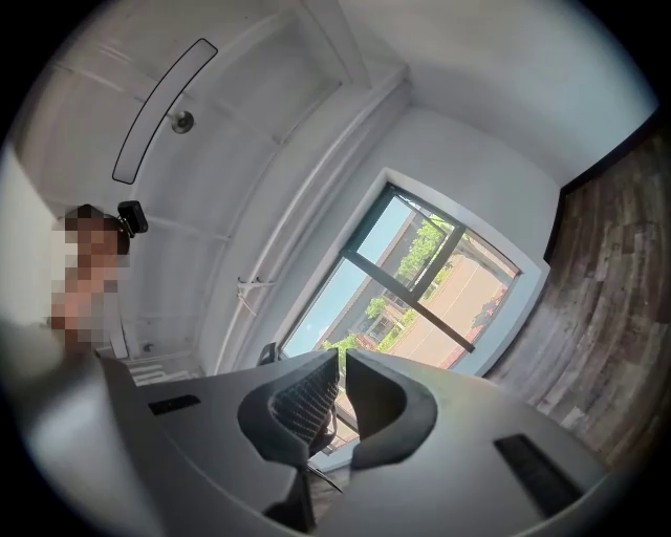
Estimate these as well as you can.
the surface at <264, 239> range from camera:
42 inches
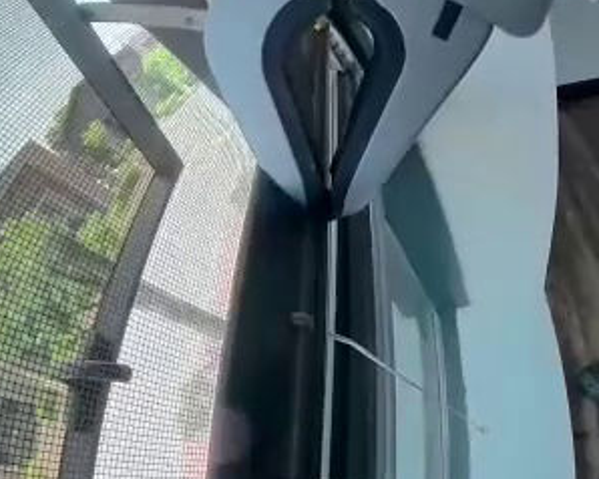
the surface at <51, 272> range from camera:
12 inches
